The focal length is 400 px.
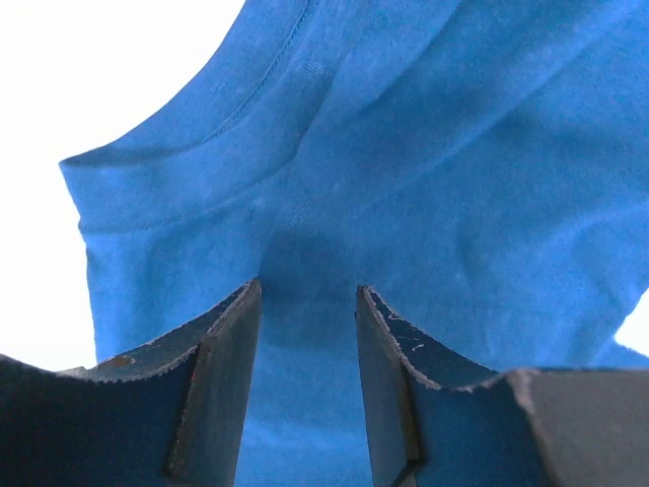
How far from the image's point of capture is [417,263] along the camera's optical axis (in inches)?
6.53

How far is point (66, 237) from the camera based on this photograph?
0.15 meters

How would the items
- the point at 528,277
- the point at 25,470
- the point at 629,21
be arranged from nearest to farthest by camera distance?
the point at 25,470, the point at 629,21, the point at 528,277

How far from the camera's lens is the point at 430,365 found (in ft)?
0.25

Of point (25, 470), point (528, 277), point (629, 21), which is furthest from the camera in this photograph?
point (528, 277)

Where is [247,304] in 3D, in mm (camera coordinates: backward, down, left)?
(-125, 19, 24)

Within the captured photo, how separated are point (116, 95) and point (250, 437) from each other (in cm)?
15.6

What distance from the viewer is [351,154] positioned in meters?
0.15

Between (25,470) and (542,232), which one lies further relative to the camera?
(542,232)

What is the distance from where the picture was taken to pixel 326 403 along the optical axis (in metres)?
0.18

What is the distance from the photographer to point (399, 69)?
14.0 centimetres

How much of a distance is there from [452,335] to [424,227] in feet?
0.17

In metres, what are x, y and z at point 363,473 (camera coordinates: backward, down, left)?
(-0.199, 0.115, -0.020)

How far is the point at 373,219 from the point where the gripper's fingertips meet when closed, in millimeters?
39

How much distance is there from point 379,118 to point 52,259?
0.14 metres

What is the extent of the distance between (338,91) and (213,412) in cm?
11.0

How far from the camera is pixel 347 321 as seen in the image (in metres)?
0.17

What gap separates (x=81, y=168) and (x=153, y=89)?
0.04 meters

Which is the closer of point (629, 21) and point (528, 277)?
point (629, 21)

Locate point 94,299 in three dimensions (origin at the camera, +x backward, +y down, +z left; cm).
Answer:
(-15.5, 2.1, 9.0)

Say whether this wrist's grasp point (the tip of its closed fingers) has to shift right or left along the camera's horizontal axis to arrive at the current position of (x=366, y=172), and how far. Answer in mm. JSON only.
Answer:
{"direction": "right", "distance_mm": 22}

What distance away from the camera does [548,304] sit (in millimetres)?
175

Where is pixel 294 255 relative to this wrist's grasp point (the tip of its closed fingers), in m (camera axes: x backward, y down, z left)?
(-0.011, -0.014, 0.006)

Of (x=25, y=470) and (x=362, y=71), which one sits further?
(x=362, y=71)

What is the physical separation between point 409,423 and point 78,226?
0.471 feet

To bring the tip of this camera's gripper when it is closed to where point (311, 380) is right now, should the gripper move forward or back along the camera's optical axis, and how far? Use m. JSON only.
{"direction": "forward", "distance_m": 0.029}

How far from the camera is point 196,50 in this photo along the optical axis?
0.448 ft
